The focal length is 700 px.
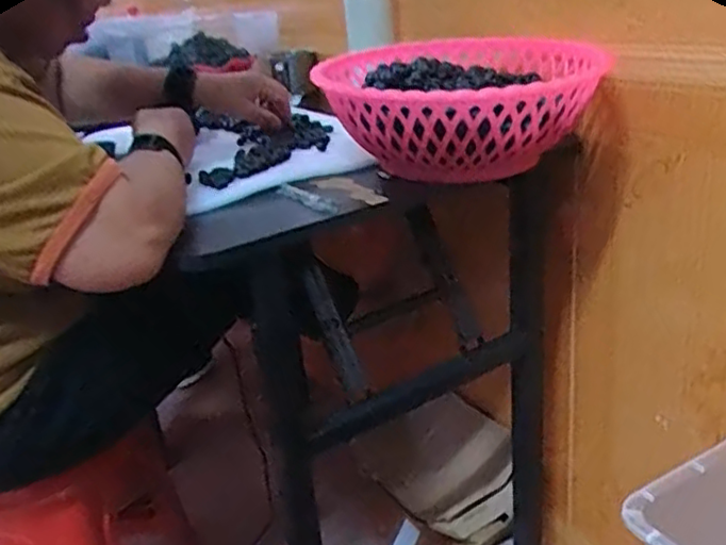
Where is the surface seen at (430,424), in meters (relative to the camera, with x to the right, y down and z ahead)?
(0.115, 0.258, 1.192)

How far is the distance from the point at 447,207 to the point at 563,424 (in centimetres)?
36.8

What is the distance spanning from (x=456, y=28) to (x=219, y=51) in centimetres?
57.7

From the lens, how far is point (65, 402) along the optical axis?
0.753 metres

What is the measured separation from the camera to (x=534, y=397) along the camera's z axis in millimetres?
955

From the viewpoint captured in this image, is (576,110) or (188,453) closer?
(576,110)

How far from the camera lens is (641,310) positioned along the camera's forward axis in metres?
0.842

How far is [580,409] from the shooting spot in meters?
0.963

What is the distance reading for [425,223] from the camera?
87.4cm

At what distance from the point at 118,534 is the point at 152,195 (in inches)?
29.36

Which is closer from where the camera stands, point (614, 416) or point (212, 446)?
point (614, 416)

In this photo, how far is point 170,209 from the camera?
63.1cm

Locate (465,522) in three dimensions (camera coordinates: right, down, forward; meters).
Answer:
(0.153, 0.371, 1.040)

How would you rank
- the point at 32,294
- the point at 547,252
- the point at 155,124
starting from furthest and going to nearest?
the point at 547,252, the point at 155,124, the point at 32,294

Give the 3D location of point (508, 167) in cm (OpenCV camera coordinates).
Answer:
(14.6, -10.6, 70.4)

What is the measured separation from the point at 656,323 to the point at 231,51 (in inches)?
41.87

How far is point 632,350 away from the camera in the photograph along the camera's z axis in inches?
34.19

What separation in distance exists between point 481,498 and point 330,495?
0.333m

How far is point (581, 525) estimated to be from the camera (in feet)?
3.396

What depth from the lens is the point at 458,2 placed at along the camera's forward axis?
113.6 centimetres

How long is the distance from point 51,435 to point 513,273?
564mm

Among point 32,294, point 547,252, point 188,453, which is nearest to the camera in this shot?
point 32,294
